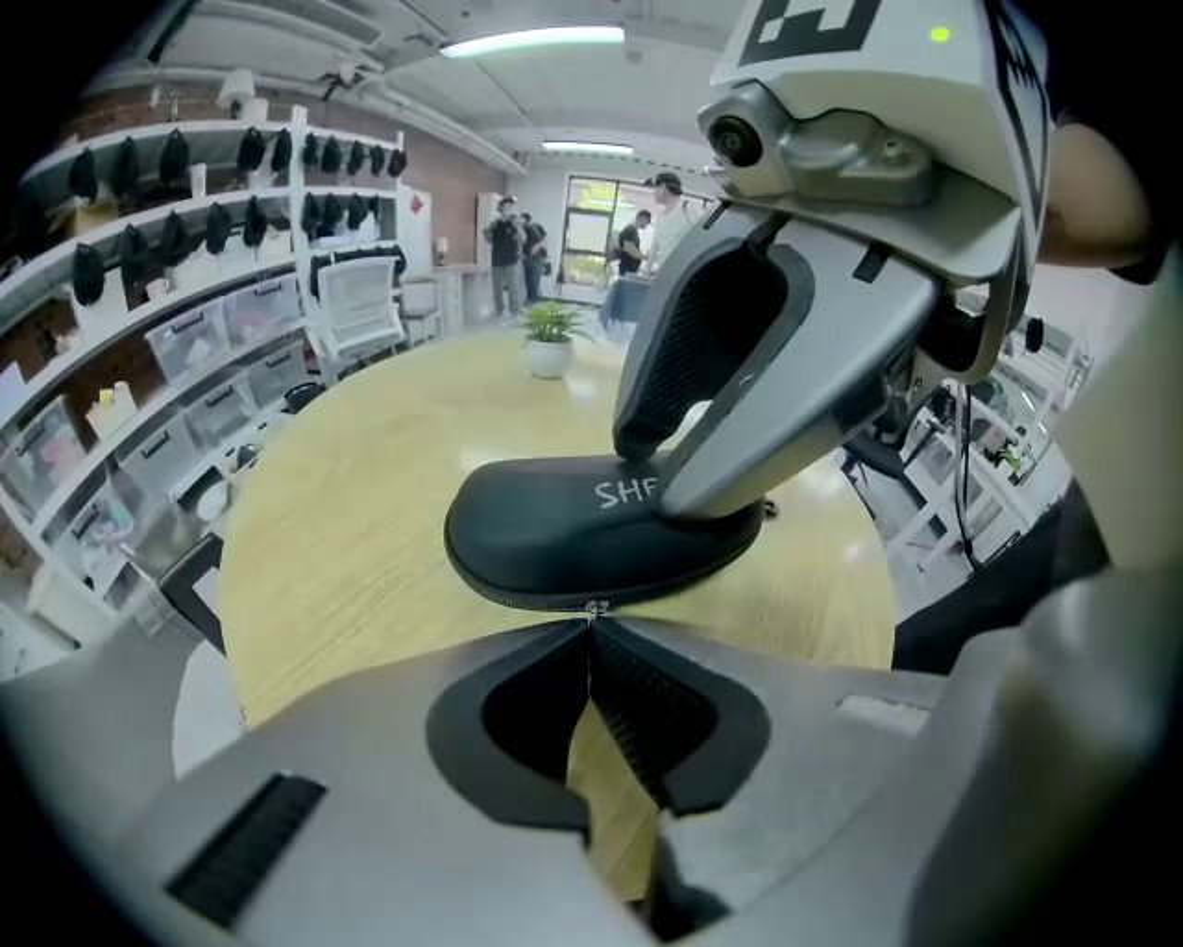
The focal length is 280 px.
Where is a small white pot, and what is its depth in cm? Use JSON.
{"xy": [548, 359], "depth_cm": 30.0}
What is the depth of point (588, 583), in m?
0.106
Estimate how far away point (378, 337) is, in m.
1.409
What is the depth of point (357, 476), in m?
0.165
